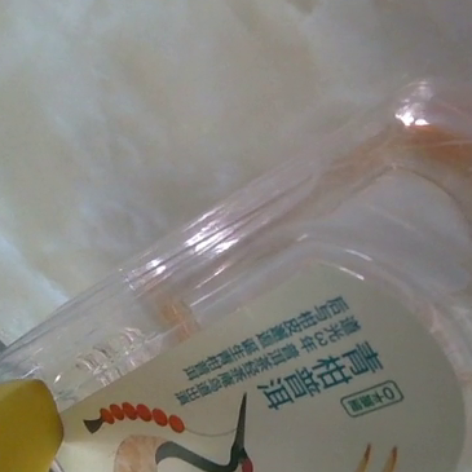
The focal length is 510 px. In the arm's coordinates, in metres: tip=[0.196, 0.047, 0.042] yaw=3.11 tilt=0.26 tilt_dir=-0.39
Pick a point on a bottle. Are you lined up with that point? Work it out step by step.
Bottle: at (314, 387)
Where the gripper would land: (297, 408)
Gap right in the image ≈ 0.005 m
Gap up in the image ≈ 0.016 m
Image right, in the arm's axes = (cos(yaw), sin(yaw)) = (cos(3.11), sin(3.11)) = (-1.000, 0.032)
Image up, in the arm's axes = (-sin(yaw), cos(yaw)) = (-0.032, -1.000)
Move = gap right × image right + gap up × image up = 0.005 × (-1.000, 0.032) + 0.016 × (-0.032, -1.000) = (-0.006, -0.016) m
Goal = tip + move = (0.196, 0.047) + (-0.006, -0.016) = (0.190, 0.031) m
Length of the move = √((-0.006)² + (-0.016)²) = 0.017 m
Lined up (within 0.02 m)? 0.017 < 0.02, so yes
